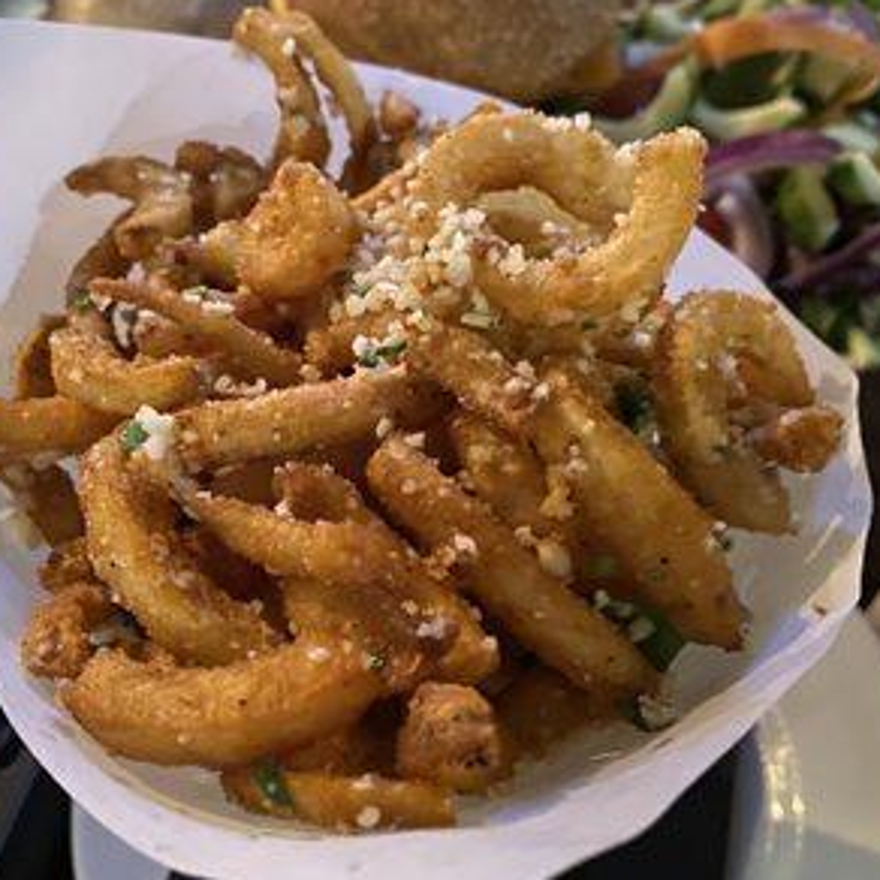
- What's the grasp width for the red onion slice @ (x=770, y=152)?
- 1.1 cm
- which one closer to camera, the white parchment cone or the red onion slice @ (x=770, y=152)?
- the white parchment cone
